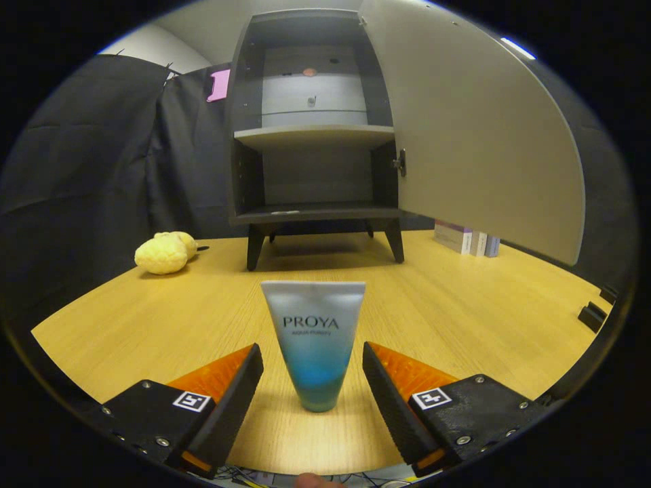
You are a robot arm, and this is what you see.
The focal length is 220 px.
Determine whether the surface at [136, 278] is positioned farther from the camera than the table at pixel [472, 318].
yep
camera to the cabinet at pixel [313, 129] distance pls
around 371mm
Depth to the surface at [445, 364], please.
around 162mm
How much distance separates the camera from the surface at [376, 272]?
around 433mm
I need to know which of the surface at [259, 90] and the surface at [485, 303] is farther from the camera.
the surface at [259, 90]
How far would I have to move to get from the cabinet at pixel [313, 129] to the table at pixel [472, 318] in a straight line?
around 445mm
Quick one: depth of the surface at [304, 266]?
around 494mm
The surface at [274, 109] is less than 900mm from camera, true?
yep
